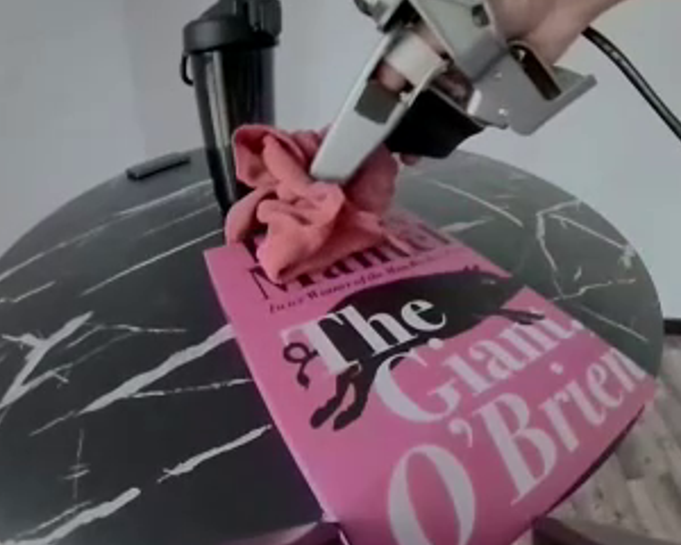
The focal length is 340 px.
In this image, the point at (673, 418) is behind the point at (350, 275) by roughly 59.7 cm.
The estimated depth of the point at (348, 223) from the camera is 22.8 cm.
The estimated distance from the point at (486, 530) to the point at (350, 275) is 15.6 cm.
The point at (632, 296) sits 23.0 cm from the camera.
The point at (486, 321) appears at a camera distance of 16.5 cm.
